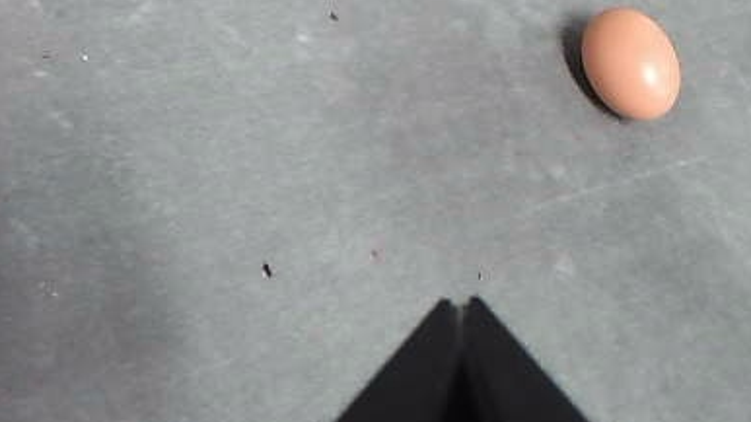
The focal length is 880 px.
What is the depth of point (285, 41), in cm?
37.6
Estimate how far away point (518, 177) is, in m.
0.398
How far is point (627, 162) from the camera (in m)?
0.436
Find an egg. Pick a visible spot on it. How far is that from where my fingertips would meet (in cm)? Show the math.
Where the fingertips would meet: pixel (469, 322), depth ≈ 12.3 cm
Egg: pixel (631, 65), depth ≈ 42.9 cm
Forward = object depth − fingertip depth = 42.9 − 12.3 = 30.6 cm
Right of the fingertips ≈ 8.1 cm
Down from the fingertips ≈ -5.2 cm
Total distance = √(forward² + right² + down²) = √(30.6² + 8.1² + (-5.2)²) = 32.1 cm
